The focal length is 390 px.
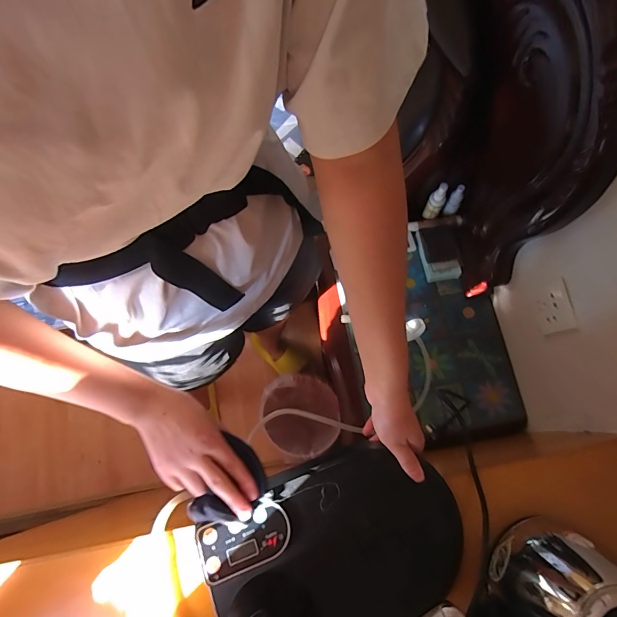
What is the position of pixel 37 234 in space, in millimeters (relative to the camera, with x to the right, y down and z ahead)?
(-172, -46, 261)

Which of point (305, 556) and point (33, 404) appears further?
point (33, 404)

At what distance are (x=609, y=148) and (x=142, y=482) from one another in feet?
4.670

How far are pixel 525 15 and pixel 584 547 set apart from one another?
0.693 meters

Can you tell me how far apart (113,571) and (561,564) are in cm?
48.4

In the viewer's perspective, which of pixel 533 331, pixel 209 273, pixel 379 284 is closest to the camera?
pixel 379 284

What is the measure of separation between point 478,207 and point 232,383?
0.925 meters

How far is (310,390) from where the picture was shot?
112.3 cm

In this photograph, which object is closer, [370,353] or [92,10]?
[92,10]

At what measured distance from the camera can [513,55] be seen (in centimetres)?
60.5

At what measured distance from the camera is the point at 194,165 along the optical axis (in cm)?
27.8

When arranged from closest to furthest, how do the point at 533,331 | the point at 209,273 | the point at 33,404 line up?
1. the point at 209,273
2. the point at 533,331
3. the point at 33,404

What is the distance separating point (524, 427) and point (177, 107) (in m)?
0.843

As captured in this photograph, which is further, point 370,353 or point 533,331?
point 533,331

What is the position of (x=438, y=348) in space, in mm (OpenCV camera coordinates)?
(286, 89, 826)

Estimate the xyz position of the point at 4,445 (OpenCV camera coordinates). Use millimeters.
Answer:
(-972, 444, 1286)

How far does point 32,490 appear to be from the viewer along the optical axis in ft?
4.096

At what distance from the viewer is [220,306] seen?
0.463m

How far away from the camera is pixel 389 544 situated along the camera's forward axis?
0.425 m

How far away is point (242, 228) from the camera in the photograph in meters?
0.398

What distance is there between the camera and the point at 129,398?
429 mm

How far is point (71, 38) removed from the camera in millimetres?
196

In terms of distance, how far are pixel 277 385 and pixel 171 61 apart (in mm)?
930
